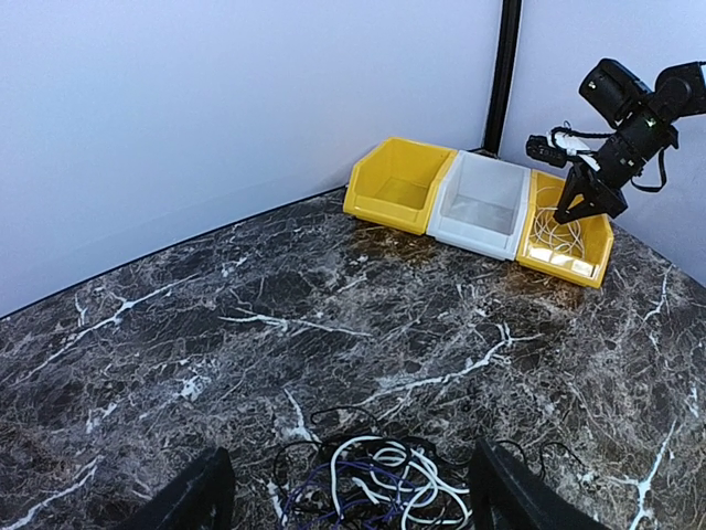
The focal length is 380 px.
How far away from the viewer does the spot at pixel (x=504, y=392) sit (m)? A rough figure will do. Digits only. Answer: 0.33
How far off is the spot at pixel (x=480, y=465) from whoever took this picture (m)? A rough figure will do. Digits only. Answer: 0.08
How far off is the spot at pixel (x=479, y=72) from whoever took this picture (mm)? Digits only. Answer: 695
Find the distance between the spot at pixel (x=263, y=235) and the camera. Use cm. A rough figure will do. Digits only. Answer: 53
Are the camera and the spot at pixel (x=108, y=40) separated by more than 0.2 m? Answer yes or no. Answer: Yes
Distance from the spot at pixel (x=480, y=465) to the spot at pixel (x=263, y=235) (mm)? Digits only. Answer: 478
